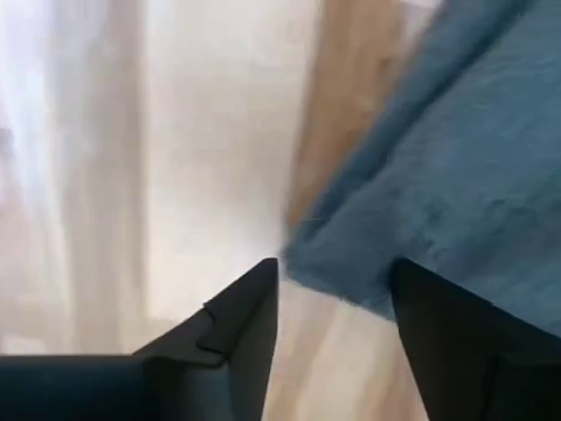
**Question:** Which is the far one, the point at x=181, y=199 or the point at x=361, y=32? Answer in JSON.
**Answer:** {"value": "point at x=181, y=199"}

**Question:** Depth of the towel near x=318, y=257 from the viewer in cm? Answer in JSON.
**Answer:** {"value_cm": 12.2}

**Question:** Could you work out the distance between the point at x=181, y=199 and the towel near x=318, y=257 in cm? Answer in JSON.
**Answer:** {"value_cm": 4.7}

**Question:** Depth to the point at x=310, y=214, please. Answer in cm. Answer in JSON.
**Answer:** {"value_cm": 11.8}

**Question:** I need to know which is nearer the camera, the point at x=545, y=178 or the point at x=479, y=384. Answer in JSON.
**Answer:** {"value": "point at x=479, y=384"}

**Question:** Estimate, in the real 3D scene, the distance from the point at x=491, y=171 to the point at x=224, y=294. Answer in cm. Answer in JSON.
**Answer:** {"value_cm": 8.0}

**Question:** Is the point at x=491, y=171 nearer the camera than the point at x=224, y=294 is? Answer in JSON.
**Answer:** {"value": false}

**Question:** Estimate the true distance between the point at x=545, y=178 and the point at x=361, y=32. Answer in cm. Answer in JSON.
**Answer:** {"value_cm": 6.6}

